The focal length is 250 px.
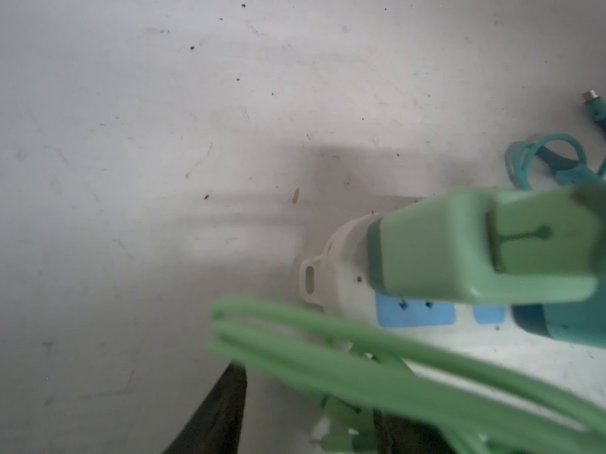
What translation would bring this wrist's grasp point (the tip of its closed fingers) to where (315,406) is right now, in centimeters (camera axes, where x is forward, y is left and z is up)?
(1.8, -0.5, -2.4)

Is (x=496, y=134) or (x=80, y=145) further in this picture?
(x=496, y=134)

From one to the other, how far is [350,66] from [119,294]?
158 millimetres

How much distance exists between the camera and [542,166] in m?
0.161

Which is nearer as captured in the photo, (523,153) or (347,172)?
(347,172)

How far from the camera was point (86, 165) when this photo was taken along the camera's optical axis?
0.112 metres

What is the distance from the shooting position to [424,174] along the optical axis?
14.2cm

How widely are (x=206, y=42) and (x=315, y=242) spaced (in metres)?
0.113

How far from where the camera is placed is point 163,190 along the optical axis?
0.115 meters

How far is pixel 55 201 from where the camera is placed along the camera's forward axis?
0.351 ft

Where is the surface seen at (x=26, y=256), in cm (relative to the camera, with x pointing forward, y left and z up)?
(10.2, 10.9, -1.1)

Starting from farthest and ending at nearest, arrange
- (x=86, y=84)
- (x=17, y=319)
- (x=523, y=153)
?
(x=523, y=153) > (x=86, y=84) > (x=17, y=319)

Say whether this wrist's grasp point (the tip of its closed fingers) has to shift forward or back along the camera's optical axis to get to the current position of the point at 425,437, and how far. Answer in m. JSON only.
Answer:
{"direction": "back", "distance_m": 0.034}

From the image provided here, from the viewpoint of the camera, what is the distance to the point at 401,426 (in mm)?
66

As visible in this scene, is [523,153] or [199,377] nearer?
[199,377]

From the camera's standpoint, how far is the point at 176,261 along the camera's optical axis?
11.2 centimetres

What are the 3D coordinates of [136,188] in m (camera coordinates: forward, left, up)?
(0.114, 0.073, 0.016)

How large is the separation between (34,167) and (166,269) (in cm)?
6.8

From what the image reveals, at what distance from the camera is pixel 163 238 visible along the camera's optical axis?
11.2cm

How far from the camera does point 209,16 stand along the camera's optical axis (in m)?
0.136

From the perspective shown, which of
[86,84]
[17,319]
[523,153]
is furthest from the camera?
[523,153]

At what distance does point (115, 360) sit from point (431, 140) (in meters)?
0.183

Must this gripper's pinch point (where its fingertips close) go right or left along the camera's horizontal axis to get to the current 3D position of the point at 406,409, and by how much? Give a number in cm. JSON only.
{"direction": "right", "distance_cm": 2.2}

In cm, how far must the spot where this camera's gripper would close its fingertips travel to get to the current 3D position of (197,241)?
6.7

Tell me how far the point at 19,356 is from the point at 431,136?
21.0cm

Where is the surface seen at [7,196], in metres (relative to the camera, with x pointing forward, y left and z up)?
(0.104, 0.119, 0.012)

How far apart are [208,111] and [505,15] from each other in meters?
0.224
